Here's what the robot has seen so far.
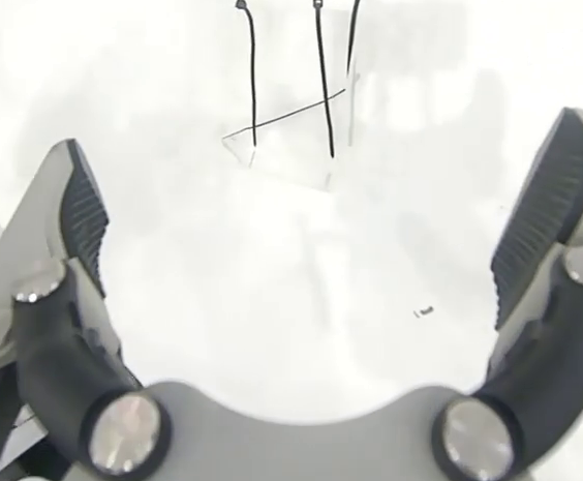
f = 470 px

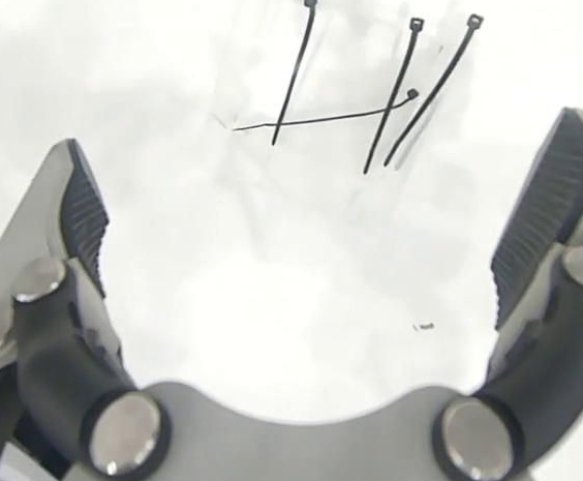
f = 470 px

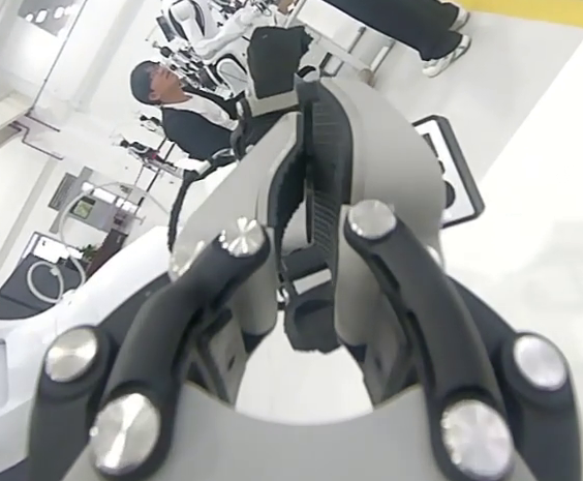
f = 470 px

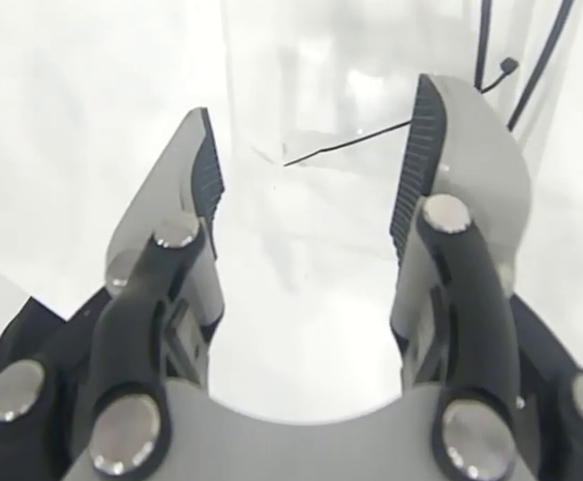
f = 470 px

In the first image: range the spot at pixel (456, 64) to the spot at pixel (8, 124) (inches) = 13.0
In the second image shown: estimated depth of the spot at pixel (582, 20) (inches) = 6.9
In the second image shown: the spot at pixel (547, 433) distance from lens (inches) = 2.7
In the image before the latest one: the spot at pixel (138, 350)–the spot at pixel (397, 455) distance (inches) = 1.5
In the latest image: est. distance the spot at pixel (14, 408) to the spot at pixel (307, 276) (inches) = 6.6
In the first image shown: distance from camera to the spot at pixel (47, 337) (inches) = 3.2
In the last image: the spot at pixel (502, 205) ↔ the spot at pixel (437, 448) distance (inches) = 1.7
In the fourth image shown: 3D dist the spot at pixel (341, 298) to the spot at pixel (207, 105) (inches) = 4.4
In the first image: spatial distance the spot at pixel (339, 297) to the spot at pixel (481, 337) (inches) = 3.3
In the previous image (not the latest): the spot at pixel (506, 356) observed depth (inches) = 2.9
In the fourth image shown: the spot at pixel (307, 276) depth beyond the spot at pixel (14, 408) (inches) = 6.3
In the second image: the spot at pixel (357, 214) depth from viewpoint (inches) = 10.1
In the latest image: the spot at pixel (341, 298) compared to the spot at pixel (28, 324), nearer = spot at pixel (341, 298)
